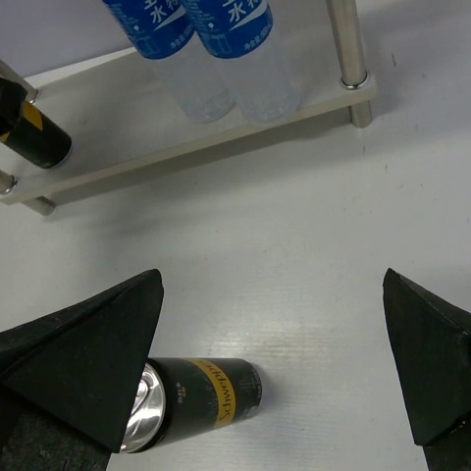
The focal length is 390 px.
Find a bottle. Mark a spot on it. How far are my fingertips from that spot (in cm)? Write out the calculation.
Where the fingertips would meet: at (271, 281), depth ≈ 14.9 cm
Bottle: at (235, 29), depth ≈ 30.5 cm
Ahead = object depth − fingertip depth = 30.5 − 14.9 = 15.6 cm
Right of the fingertips ≈ -3.4 cm
Down from the fingertips ≈ -18.1 cm
Straight-line distance = √(ahead² + right² + down²) = √(15.6² + (-3.4)² + (-18.1)²) = 24.1 cm
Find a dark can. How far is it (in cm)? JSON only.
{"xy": [208, 392], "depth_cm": 27.4}
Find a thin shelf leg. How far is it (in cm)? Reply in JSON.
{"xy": [353, 82], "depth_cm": 39.5}
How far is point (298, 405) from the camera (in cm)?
34.9
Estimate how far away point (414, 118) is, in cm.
43.8
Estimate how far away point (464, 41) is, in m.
0.46
